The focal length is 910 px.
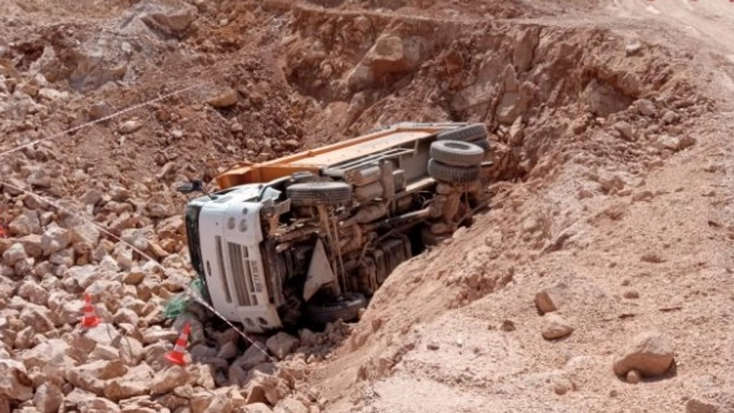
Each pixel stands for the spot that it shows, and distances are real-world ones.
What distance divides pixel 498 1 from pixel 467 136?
4.68 meters

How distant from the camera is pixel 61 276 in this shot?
11.5m

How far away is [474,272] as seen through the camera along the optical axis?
8.73 m

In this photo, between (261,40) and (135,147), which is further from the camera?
(261,40)

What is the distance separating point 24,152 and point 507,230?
7295 mm

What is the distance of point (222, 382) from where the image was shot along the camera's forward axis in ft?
30.1

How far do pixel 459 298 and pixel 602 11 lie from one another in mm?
10322

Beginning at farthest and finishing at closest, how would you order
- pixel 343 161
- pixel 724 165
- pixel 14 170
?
pixel 14 170
pixel 343 161
pixel 724 165

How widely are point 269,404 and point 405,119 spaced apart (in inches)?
281

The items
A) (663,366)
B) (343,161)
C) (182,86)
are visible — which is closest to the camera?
(663,366)

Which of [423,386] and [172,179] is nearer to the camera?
[423,386]

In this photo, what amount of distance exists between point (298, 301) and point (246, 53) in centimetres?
757

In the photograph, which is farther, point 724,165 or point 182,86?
point 182,86

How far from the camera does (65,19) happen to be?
16706 millimetres

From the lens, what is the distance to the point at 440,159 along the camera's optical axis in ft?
36.9

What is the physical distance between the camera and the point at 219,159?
46.9 ft

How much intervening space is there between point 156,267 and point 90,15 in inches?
304

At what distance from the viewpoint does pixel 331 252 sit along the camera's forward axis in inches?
396

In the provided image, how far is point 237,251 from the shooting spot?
947 centimetres

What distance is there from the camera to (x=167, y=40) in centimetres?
1640

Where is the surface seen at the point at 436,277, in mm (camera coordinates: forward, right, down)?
(9546, 727, 747)

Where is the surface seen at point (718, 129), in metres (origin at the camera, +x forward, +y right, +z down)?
(9.67, 3.73, -0.82)

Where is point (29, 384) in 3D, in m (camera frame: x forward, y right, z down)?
(8.76, -3.27, 1.73)
